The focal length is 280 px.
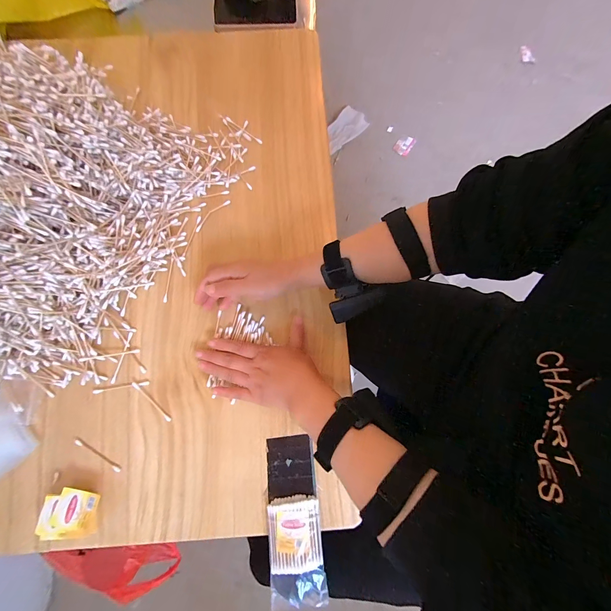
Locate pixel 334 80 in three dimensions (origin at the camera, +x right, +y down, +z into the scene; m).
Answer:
(0.129, -1.000, 1.256)

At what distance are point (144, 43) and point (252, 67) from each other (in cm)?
18.6

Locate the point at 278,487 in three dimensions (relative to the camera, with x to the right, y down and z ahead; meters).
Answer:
(-0.035, 0.233, 0.361)

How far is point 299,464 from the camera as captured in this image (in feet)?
1.205

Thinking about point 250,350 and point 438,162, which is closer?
point 250,350

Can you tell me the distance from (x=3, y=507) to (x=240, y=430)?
1.065 feet

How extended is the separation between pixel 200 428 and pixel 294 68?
0.595 m

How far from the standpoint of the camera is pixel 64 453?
0.368 meters

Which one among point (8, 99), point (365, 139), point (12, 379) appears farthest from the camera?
point (365, 139)

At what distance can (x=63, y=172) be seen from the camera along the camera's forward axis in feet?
1.118

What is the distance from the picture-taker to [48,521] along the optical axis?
333 millimetres

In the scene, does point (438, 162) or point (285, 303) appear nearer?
point (285, 303)

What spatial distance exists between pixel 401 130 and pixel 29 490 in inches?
54.39

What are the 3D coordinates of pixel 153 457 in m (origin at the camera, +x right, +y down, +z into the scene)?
(-0.199, 0.199, 0.369)

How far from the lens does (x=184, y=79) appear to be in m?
0.486

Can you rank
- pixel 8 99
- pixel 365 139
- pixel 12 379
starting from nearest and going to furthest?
pixel 8 99, pixel 12 379, pixel 365 139

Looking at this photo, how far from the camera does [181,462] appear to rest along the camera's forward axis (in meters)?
0.361

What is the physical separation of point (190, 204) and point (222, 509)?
424 mm

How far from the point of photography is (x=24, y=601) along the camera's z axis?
0.886 meters

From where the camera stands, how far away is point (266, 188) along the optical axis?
0.448 meters

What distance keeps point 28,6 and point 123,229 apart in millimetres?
495

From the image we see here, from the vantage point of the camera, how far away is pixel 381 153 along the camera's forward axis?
1.063m
